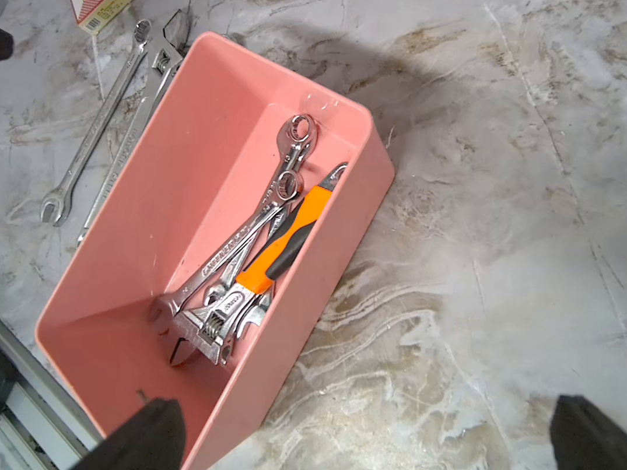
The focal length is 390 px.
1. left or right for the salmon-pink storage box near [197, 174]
left
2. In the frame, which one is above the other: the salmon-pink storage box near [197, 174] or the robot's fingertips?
the salmon-pink storage box near [197, 174]
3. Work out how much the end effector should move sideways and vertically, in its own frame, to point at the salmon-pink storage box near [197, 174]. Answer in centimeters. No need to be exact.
14 centimeters to the left, then 4 centimeters down
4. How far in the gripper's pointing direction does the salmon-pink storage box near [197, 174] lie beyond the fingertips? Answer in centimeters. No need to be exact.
about 23 centimeters
